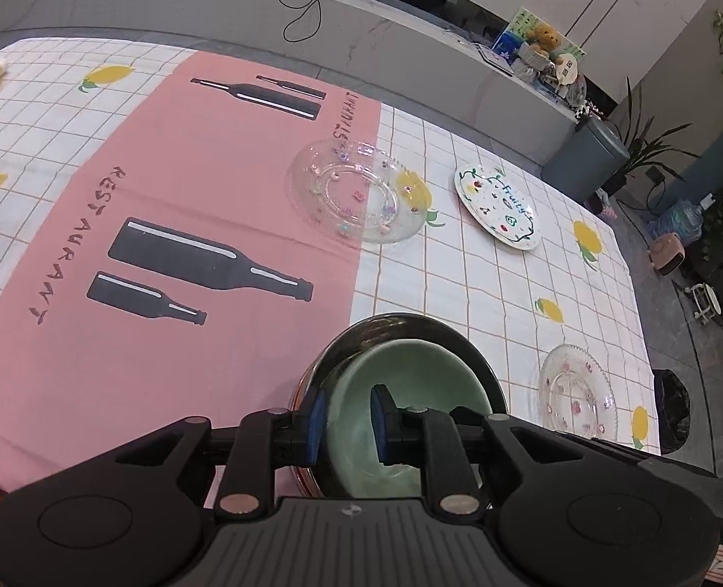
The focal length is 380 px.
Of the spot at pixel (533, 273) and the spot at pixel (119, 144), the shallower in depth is the spot at pixel (119, 144).
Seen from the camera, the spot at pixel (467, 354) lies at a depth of 203 millimeters.
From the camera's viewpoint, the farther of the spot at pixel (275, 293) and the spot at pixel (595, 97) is the spot at pixel (595, 97).
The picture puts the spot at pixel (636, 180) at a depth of 1745 millimeters.
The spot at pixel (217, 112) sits 367 millimeters from the camera.
